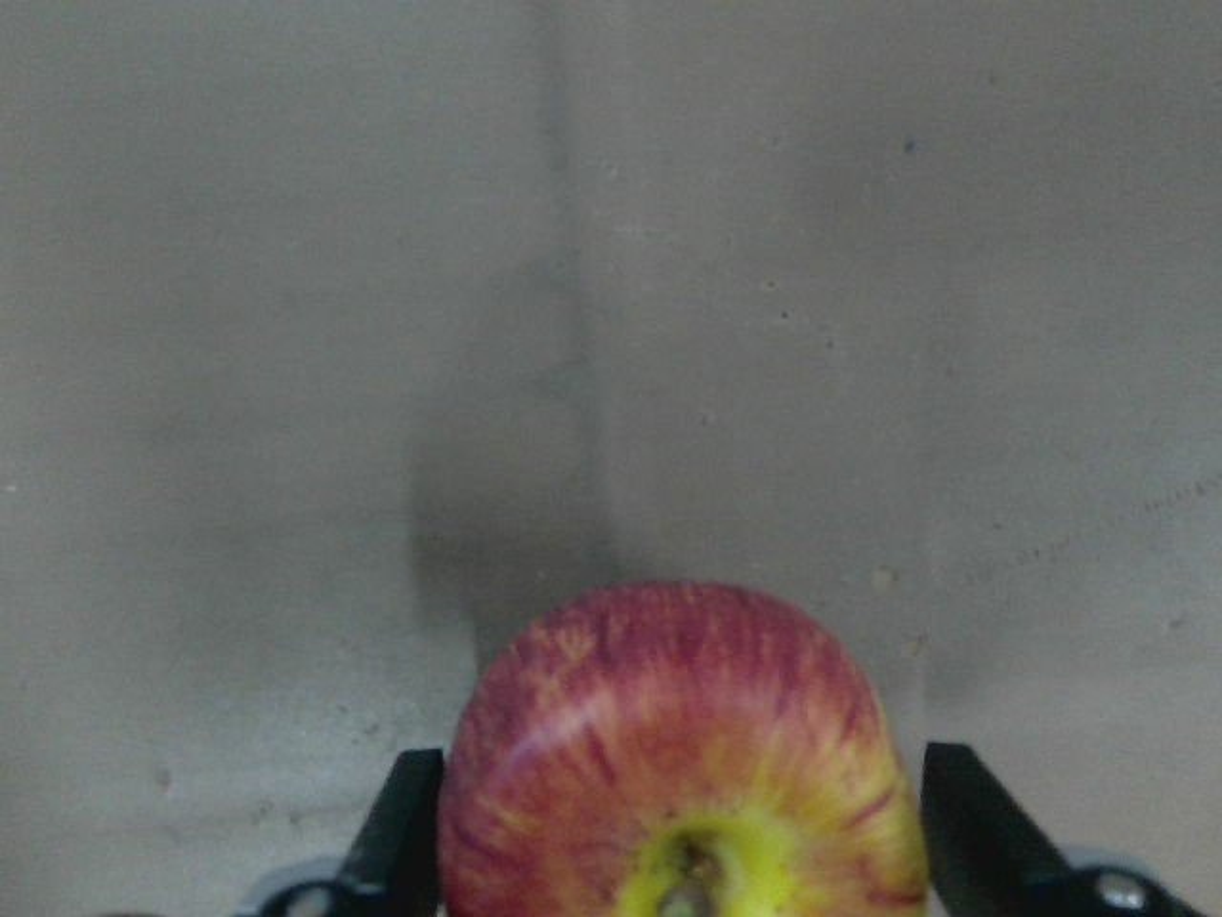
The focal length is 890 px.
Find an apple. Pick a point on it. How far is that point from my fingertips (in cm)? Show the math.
Where the fingertips would meet: at (680, 780), depth ≈ 16.0 cm
Apple: at (673, 749), depth ≈ 9.9 cm
Ahead = object depth - fingertip depth = 9.9 - 16.0 = -6.1 cm
Right of the fingertips ≈ -0.6 cm
Down from the fingertips ≈ -2.6 cm
Straight-line distance = √(ahead² + right² + down²) = √((-6.1)² + (-0.6)² + (-2.6)²) = 6.7 cm
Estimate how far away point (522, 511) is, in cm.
15.9
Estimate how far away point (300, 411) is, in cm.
15.7
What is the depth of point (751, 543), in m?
0.16
